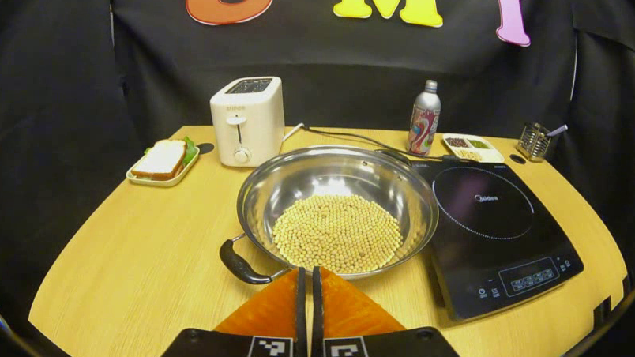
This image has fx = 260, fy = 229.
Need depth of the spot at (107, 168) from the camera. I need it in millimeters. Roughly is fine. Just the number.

548

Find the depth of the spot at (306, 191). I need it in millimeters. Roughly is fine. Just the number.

386

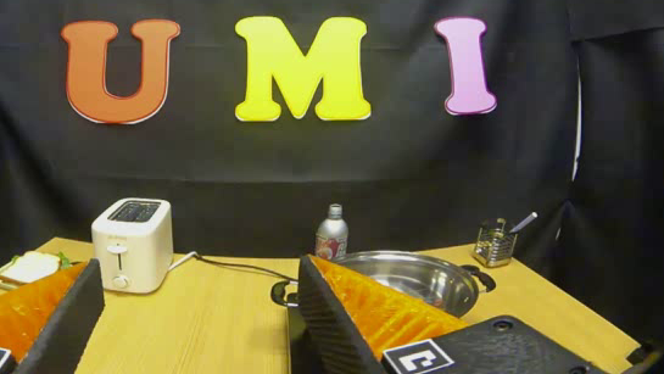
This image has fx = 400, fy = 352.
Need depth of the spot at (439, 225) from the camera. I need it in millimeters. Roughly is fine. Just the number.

1041

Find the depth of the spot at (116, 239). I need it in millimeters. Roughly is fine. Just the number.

565

